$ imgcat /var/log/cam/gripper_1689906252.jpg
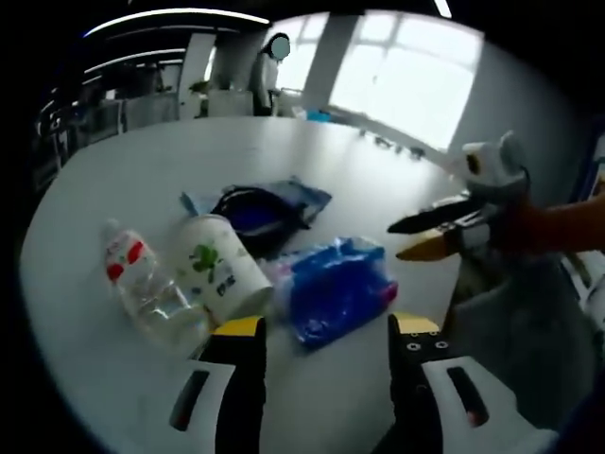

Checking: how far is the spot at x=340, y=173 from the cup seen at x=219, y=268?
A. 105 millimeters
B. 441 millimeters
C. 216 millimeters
B. 441 millimeters
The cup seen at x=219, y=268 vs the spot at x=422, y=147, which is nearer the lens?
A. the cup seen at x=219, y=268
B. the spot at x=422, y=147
A. the cup seen at x=219, y=268
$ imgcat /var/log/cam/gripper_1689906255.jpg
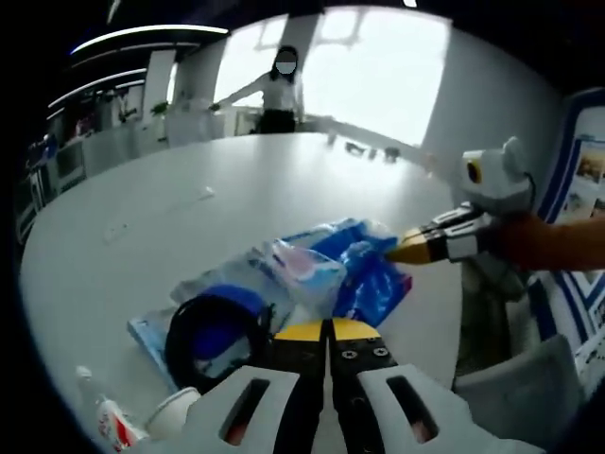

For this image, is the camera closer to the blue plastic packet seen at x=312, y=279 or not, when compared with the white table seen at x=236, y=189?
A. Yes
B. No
A. Yes
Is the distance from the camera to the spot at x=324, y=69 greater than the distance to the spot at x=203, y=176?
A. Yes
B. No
A. Yes
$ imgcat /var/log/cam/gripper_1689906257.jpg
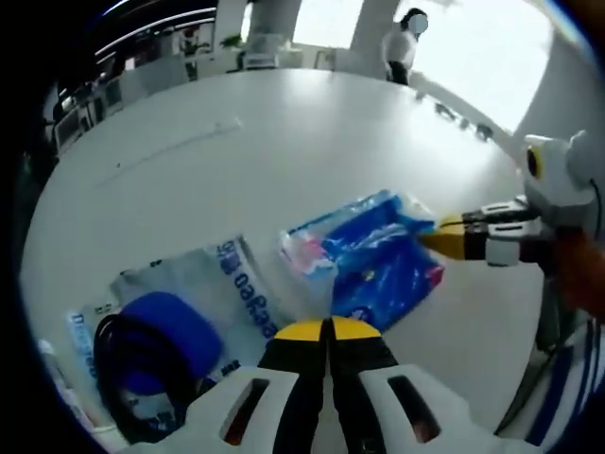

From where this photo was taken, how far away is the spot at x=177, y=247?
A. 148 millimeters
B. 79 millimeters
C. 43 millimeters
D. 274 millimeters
A. 148 millimeters
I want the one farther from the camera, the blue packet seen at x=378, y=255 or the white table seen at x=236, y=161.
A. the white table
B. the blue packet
A. the white table
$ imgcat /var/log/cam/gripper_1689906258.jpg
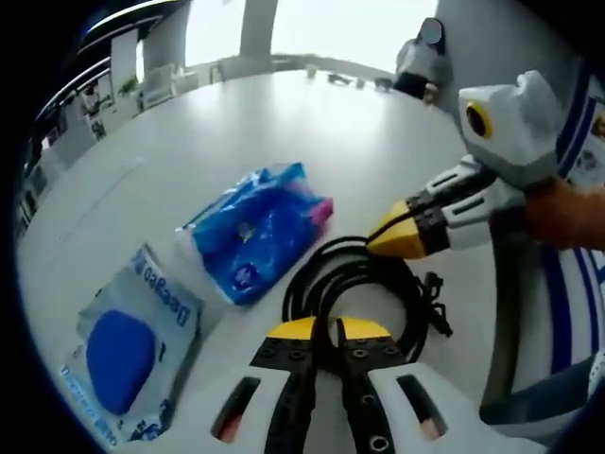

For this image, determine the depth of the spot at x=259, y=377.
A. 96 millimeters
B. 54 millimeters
B. 54 millimeters
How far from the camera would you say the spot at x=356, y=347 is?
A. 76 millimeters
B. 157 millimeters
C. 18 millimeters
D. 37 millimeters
A. 76 millimeters
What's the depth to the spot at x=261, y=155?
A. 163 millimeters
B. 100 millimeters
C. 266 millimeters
C. 266 millimeters
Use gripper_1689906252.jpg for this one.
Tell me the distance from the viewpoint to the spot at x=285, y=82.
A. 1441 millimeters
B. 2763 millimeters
B. 2763 millimeters
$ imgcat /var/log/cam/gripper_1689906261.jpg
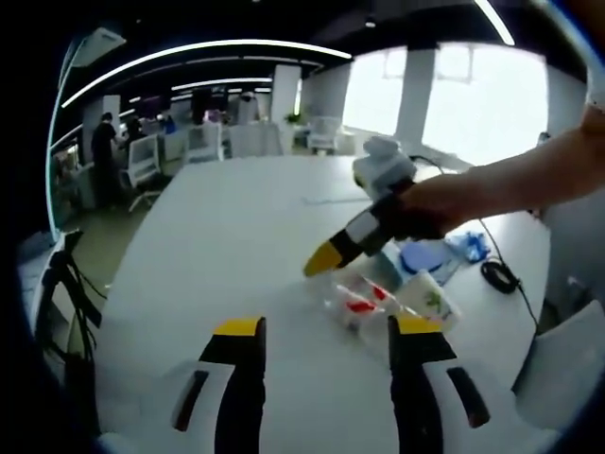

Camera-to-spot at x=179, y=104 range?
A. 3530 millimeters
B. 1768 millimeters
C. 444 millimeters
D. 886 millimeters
A. 3530 millimeters
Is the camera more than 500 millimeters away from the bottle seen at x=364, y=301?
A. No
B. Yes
A. No
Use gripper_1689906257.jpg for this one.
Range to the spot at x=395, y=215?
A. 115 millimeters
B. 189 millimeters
B. 189 millimeters
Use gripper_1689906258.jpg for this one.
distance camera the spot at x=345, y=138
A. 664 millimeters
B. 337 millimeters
B. 337 millimeters
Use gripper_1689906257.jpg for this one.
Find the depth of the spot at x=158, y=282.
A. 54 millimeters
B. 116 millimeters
B. 116 millimeters
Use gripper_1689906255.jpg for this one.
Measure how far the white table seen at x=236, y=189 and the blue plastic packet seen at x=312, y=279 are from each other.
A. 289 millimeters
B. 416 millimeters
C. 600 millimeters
B. 416 millimeters
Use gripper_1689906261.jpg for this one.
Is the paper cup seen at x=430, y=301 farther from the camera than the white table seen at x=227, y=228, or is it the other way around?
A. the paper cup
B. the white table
B. the white table
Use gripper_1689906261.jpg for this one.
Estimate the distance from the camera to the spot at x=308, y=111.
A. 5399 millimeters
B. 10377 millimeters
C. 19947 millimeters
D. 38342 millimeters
A. 5399 millimeters
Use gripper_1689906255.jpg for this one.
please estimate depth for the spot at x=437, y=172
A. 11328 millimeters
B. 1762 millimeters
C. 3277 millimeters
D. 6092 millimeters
B. 1762 millimeters
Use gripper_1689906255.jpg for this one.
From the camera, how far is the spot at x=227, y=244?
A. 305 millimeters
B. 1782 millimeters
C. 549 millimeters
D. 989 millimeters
A. 305 millimeters
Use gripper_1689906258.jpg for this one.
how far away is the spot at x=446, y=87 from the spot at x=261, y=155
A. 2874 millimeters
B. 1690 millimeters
B. 1690 millimeters
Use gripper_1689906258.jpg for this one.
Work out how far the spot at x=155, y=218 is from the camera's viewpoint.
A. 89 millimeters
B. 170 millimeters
B. 170 millimeters
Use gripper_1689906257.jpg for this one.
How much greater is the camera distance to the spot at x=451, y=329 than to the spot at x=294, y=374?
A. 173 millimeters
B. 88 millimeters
B. 88 millimeters
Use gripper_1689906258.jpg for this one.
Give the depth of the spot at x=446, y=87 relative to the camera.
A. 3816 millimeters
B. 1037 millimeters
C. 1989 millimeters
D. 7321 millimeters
B. 1037 millimeters
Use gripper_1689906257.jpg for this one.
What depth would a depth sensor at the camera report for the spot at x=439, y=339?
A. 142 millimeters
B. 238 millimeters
A. 142 millimeters
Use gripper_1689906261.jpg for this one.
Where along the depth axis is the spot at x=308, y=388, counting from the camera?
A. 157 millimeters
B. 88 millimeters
A. 157 millimeters
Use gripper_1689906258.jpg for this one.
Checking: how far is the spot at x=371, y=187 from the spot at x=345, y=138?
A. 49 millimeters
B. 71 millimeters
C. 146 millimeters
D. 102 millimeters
C. 146 millimeters
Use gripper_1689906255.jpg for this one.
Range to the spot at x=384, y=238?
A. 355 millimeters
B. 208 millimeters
B. 208 millimeters
